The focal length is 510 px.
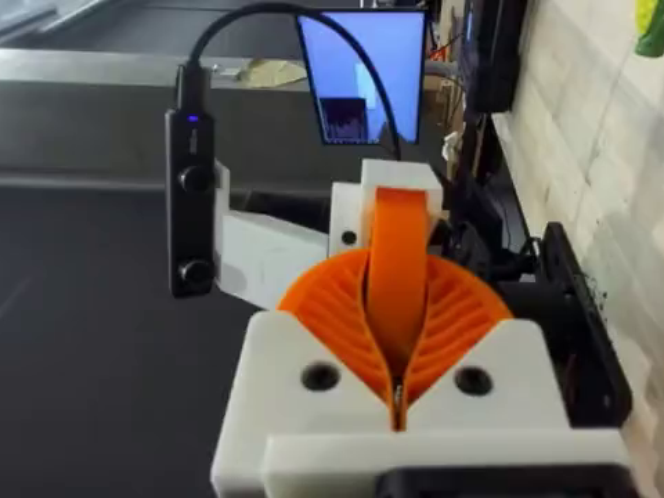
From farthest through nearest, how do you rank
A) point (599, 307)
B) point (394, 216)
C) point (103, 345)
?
point (103, 345)
point (599, 307)
point (394, 216)

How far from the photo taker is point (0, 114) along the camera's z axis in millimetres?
3476

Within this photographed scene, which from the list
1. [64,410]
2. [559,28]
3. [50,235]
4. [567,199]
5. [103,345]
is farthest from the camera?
[50,235]

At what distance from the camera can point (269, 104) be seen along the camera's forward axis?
321.0cm

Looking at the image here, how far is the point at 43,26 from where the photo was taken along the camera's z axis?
4212mm

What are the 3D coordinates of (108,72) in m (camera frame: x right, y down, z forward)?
(-1.407, -1.122, 3.338)

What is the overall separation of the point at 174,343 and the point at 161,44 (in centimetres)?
238.2

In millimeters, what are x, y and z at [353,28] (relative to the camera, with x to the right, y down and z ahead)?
(61, -623, 1416)

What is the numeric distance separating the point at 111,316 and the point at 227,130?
134.1 centimetres

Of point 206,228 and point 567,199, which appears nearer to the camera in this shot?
point 206,228

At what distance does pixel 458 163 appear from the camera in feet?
5.867

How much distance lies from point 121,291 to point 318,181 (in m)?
1.417

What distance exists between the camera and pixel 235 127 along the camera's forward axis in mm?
3349

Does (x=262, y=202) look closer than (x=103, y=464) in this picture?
Yes

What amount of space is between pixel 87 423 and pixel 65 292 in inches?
35.38

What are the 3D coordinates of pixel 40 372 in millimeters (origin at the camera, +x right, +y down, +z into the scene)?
(-1401, 600, 2602)

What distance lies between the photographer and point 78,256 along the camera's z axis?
319.6cm

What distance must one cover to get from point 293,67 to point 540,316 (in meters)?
3.288

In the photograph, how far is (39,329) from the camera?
2801mm

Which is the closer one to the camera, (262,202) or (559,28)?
(262,202)

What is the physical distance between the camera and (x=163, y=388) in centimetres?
250.5

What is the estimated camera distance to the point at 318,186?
3.565m

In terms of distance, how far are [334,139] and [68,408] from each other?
1.752 metres
